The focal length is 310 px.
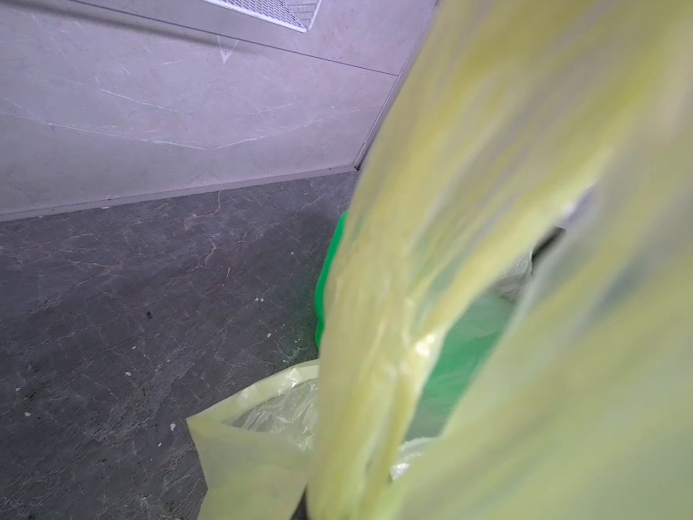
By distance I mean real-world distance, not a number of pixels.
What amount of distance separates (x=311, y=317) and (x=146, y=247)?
0.24 metres

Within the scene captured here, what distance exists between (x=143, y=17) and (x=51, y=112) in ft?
0.45

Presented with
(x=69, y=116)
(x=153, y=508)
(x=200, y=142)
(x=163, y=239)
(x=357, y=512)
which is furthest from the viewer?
(x=200, y=142)

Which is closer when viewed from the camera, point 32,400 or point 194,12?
point 32,400

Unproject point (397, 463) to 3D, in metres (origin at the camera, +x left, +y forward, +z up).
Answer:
(-0.012, 0.071, -0.044)

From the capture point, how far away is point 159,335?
0.35 m

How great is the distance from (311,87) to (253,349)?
432 millimetres

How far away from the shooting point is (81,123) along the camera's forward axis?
0.35m

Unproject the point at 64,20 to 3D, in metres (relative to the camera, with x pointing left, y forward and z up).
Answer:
(0.270, 0.286, 0.214)

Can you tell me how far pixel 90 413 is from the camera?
11.30 inches

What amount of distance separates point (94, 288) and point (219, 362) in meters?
0.16

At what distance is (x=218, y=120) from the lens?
468mm

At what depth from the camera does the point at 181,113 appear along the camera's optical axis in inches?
16.61

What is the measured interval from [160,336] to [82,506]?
0.14 metres

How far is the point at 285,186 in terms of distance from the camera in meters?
0.63

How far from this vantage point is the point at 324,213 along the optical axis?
629mm

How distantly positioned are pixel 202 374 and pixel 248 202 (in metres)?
0.29

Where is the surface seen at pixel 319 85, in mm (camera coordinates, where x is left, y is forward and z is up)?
(50, 555, 303)

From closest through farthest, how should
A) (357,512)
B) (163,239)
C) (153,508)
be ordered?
(357,512)
(153,508)
(163,239)

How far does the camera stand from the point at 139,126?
1.303 ft

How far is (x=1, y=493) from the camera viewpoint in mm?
238

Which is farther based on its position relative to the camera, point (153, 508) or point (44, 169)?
point (44, 169)

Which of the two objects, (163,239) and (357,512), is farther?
(163,239)
